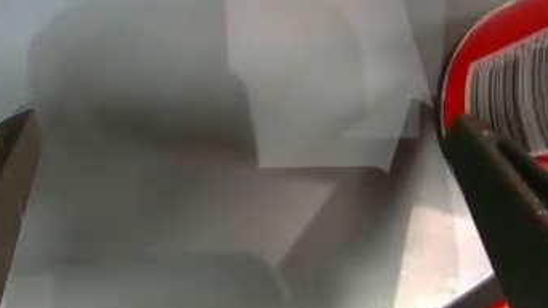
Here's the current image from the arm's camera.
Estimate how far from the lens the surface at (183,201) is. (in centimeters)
Depth: 13.5 cm.
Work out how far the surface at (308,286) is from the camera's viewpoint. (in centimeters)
Depth: 13.8 cm.
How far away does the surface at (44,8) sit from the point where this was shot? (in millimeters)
Around 134 mm.
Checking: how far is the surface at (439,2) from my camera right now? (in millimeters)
Looks like 154 mm.
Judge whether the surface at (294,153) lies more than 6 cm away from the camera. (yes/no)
yes
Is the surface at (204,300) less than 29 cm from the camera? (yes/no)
yes
